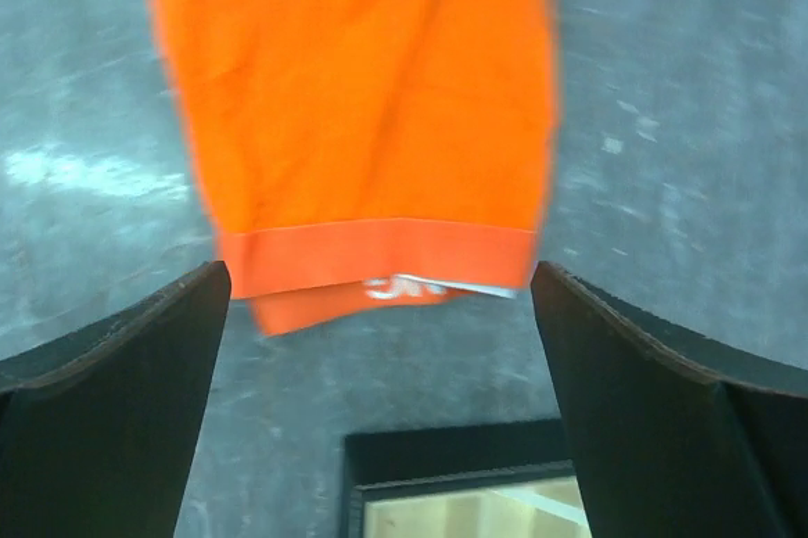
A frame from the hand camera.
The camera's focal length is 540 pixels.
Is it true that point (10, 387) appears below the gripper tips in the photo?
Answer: Yes
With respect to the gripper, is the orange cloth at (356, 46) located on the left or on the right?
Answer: Left
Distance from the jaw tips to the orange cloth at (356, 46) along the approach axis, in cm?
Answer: 13.0 centimetres
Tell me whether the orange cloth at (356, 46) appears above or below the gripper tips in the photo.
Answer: Above
